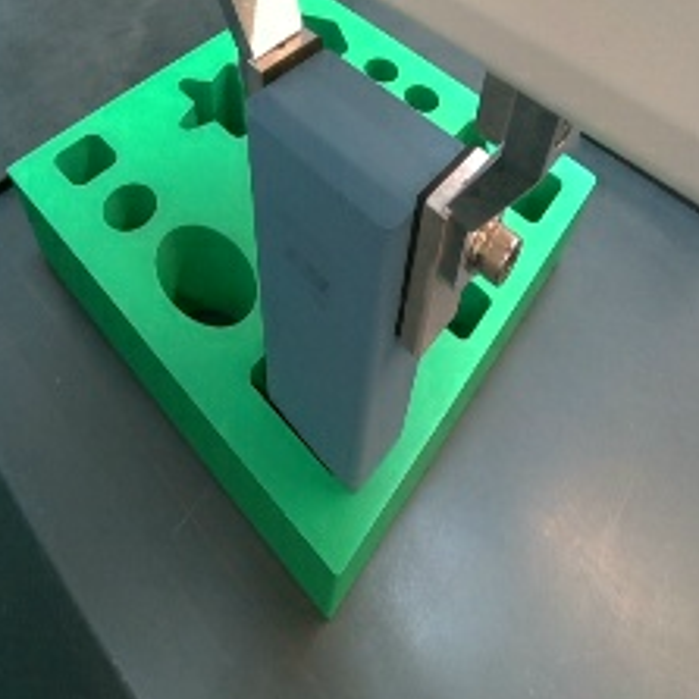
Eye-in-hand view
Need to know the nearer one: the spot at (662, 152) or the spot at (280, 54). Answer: the spot at (662, 152)
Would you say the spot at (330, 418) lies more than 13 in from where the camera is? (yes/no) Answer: no
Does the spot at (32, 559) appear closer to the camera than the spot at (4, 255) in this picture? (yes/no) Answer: yes
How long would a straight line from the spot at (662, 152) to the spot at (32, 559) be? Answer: 9.2 in
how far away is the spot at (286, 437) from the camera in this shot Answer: 7.6 in
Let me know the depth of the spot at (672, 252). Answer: 13.3 in
